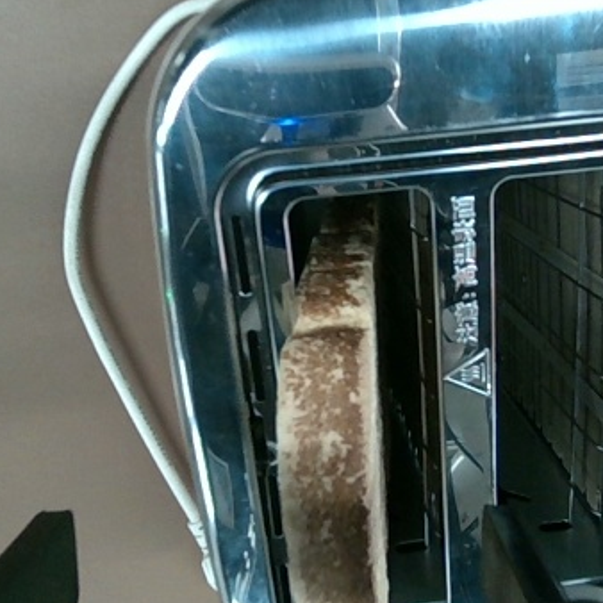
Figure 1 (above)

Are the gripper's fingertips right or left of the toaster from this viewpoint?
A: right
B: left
B
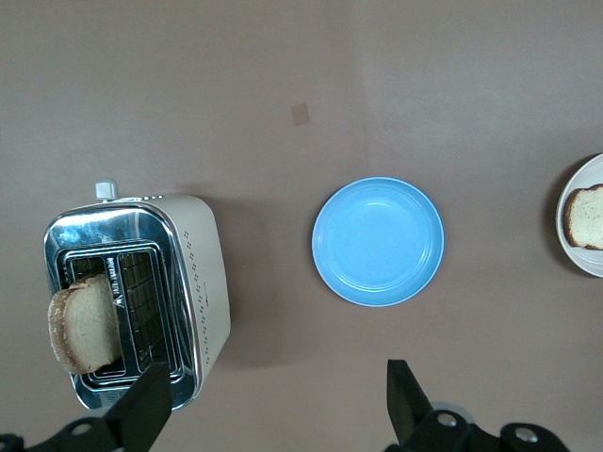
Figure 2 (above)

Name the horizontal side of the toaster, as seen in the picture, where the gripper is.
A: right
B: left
A
